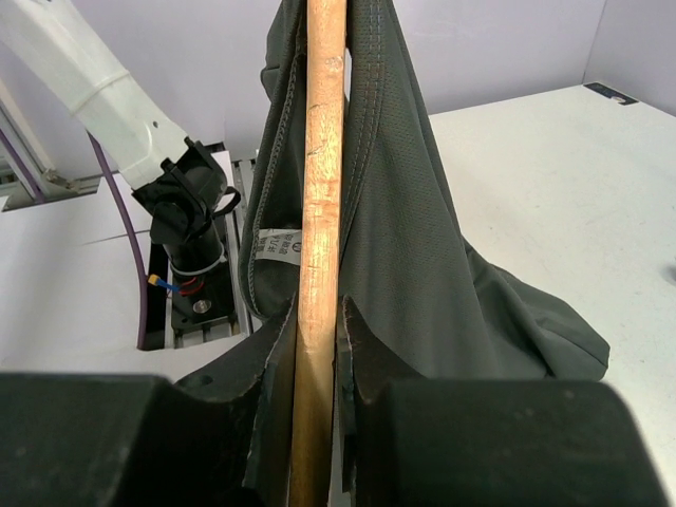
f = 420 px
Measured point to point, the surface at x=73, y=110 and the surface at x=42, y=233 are 32.9 cm apart.
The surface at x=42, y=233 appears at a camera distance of 60.5 cm.
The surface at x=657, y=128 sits 67.1 cm from the camera.
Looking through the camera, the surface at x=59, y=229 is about 60.7 cm away.
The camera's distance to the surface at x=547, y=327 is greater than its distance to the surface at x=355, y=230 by 21.2 cm.
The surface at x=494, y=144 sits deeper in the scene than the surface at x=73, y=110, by 32.0 cm.
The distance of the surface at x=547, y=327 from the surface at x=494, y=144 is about 40.3 cm.
